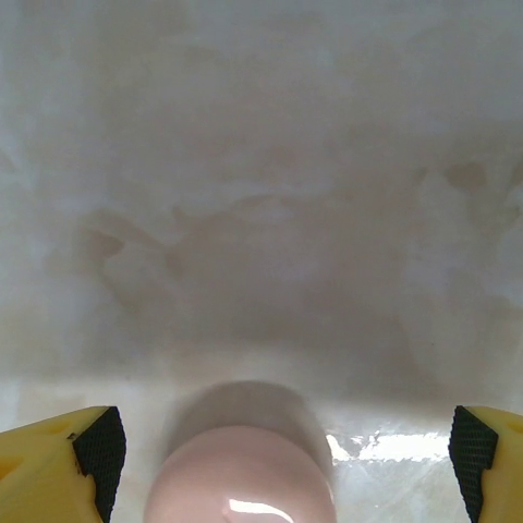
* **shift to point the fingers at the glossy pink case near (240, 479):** 1.2 centimeters to the left and 2.3 centimeters down
